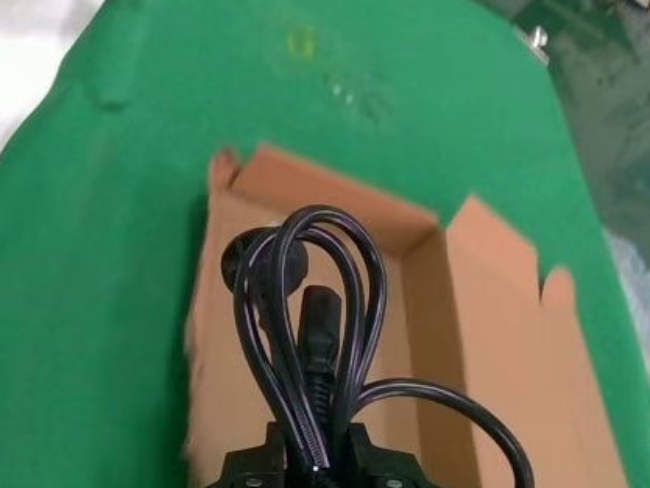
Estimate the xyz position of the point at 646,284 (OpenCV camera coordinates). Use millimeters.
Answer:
(1260, 157, 2508)

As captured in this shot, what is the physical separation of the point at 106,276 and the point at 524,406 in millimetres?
336

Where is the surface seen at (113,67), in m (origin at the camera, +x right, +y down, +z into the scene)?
(-0.161, -0.134, 0.447)

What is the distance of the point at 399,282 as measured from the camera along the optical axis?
0.536 meters

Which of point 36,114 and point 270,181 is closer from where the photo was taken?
point 36,114

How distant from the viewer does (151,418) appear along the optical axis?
0.360m

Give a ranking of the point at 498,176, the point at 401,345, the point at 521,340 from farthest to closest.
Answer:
the point at 498,176
the point at 521,340
the point at 401,345

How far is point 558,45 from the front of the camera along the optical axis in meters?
3.358

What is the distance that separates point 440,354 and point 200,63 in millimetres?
323

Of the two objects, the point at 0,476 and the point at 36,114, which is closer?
the point at 0,476

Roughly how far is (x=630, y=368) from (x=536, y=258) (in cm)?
14.4

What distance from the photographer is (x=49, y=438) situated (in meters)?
0.323

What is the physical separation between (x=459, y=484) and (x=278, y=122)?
1.084 ft

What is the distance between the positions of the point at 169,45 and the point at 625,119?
3.327 metres

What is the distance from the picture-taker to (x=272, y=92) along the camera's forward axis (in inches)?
22.54

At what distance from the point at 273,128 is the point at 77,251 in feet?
0.747

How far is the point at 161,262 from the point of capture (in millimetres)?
415

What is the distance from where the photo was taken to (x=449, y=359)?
46.7 cm

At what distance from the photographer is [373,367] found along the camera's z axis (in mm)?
474

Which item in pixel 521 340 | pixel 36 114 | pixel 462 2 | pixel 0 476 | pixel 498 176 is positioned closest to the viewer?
pixel 0 476

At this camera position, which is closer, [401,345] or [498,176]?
[401,345]

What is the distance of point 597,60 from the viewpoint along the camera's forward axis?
3.560m

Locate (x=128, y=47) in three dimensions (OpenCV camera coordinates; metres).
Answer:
(-0.155, -0.155, 0.465)
